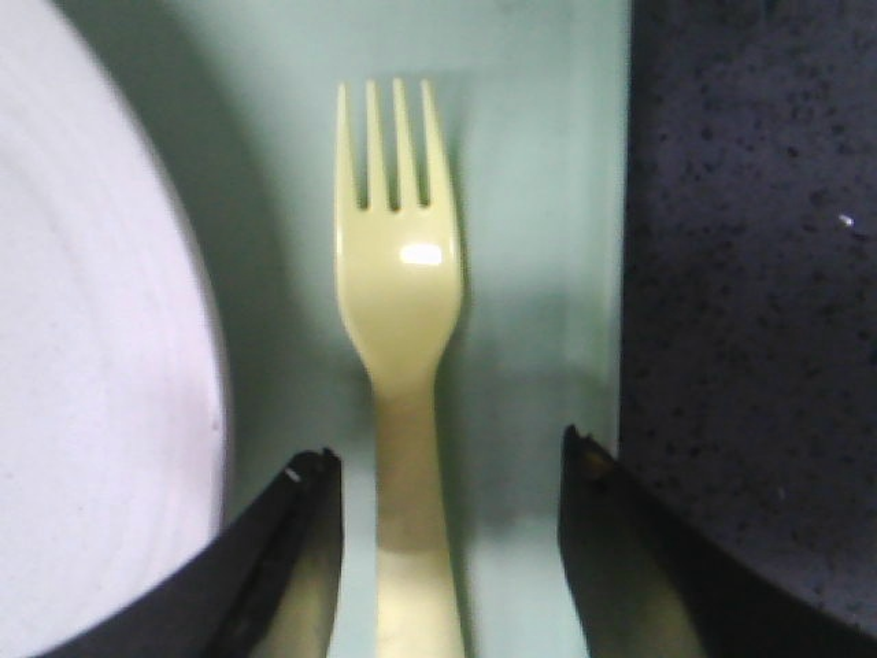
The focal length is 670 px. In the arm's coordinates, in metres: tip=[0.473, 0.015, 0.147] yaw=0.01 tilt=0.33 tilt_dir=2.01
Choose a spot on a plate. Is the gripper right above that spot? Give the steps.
Plate: pixel (114, 400)
Going straight down, the gripper lands at: (467, 455)
Gap right in the image ≈ -0.077 m
Gap up in the image ≈ 0.012 m
Image right, in the arm's axes = (cos(yaw), sin(yaw)) = (cos(0.01), sin(0.01)) = (1.000, 0.010)
Image up, in the arm's axes = (-sin(yaw), cos(yaw)) = (-0.010, 1.000)
Move = gap right × image right + gap up × image up = -0.077 × (1.000, 0.010) + 0.012 × (-0.010, 1.000) = (-0.077, 0.011) m
New position = tip + move = (0.473, 0.015) + (-0.077, 0.011) = (0.396, 0.026) m
Distance to move = √((-0.077)² + 0.011²) = 0.078 m
Lined up (within 0.02 m)? 0.078 ≥ 0.02, so no
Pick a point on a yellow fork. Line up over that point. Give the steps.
Yellow fork: pixel (398, 254)
Going straight down, the gripper lands at: (467, 455)
Gap right in the image ≈ -0.013 m
Gap up in the image ≈ 0.042 m
Image right, in the arm's axes = (cos(yaw), sin(yaw)) = (cos(0.01), sin(0.01)) = (1.000, 0.010)
Image up, in the arm's axes = (-sin(yaw), cos(yaw)) = (-0.010, 1.000)
Move = gap right × image right + gap up × image up = -0.013 × (1.000, 0.010) + 0.042 × (-0.010, 1.000) = (-0.013, 0.042) m
New position = tip + move = (0.473, 0.015) + (-0.013, 0.042) = (0.460, 0.057) m
Distance to move = √((-0.013)² + 0.042²) = 0.044 m
Already lined up (within 0.02 m)? 0.044 ≥ 0.02, so no
